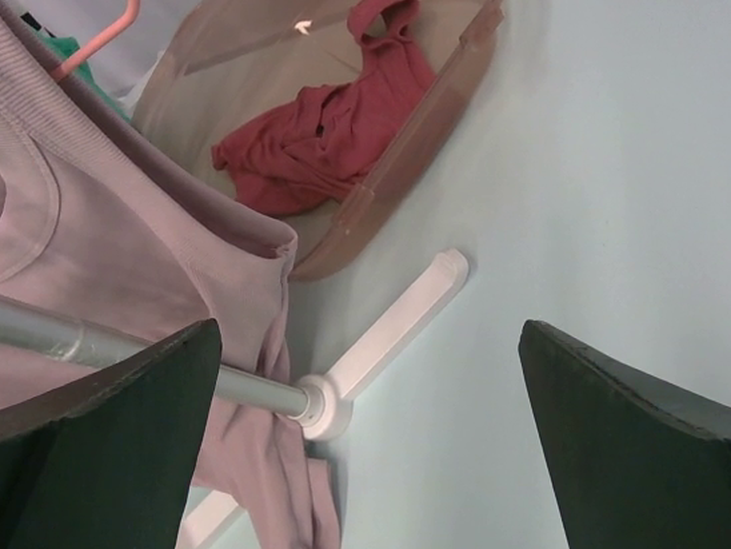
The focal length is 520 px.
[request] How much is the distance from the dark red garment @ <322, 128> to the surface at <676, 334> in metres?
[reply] 0.385
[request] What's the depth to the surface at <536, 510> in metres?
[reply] 0.375
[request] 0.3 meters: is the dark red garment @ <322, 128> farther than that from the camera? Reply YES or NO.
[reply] YES
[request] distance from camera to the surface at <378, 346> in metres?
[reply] 0.456
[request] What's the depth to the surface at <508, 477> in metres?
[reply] 0.390
